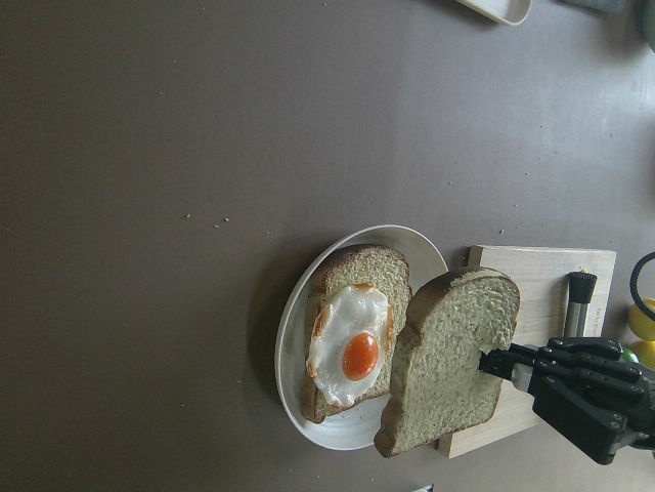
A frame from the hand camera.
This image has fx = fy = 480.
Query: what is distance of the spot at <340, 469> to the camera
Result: Approximately 44.5 cm.
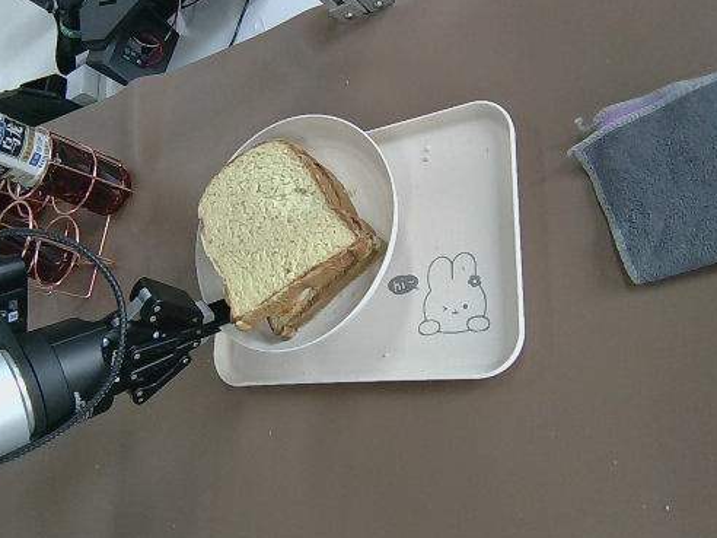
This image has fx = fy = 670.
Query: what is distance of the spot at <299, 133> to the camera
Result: Approximately 59.0 cm.
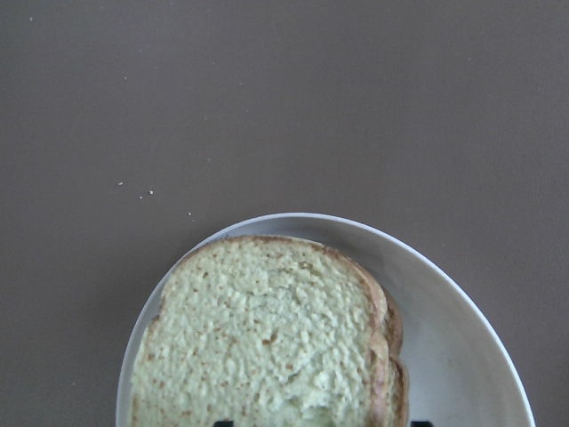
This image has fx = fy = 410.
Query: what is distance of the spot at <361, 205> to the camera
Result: Approximately 22.0 cm.
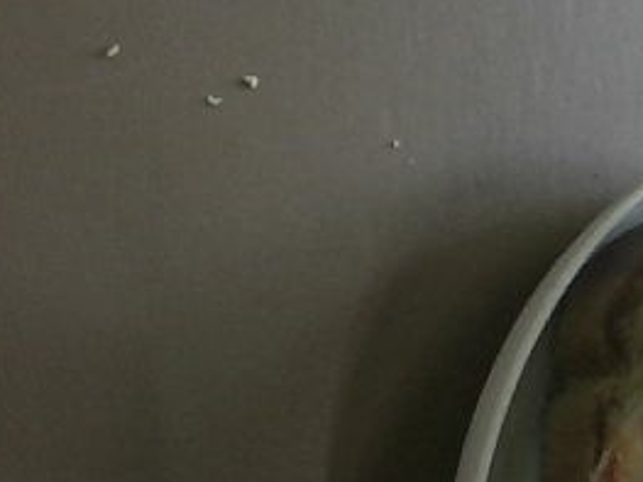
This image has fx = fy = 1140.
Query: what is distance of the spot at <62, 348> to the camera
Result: Approximately 20.2 cm.
